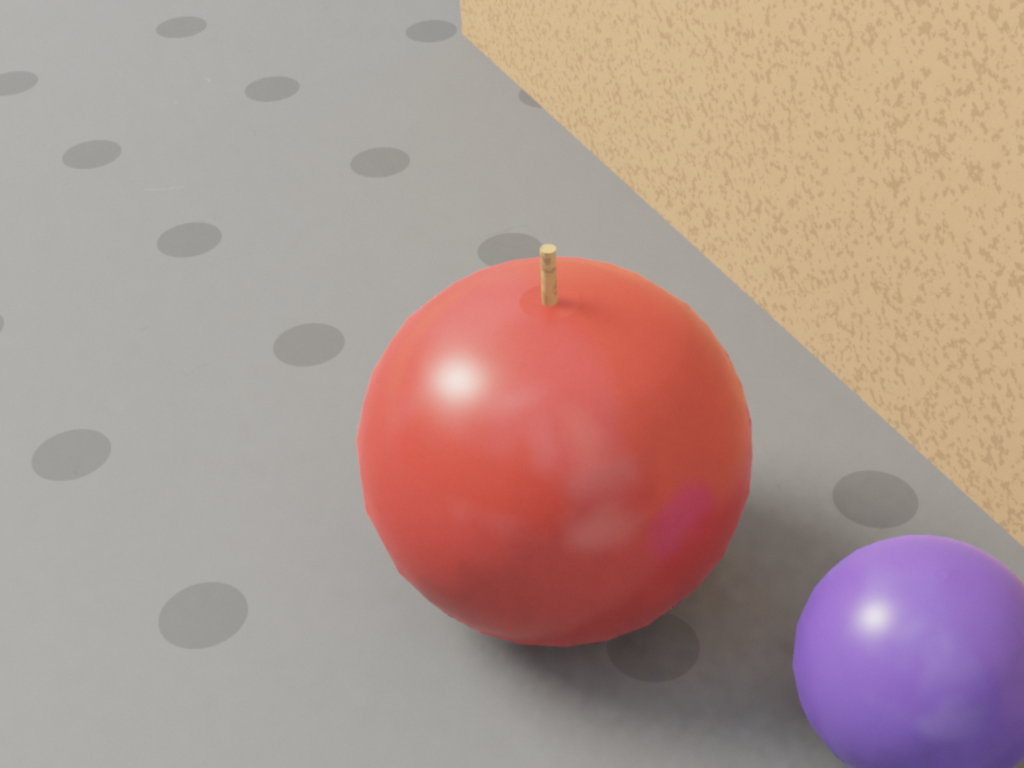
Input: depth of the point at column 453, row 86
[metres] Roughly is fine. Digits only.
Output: 0.43
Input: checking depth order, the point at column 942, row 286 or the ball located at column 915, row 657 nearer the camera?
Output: ball located at column 915, row 657
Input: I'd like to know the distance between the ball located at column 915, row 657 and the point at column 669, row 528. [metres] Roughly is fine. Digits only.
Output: 0.04
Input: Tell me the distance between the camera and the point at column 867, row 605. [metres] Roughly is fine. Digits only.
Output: 0.21
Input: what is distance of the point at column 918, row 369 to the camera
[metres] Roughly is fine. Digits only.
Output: 0.28
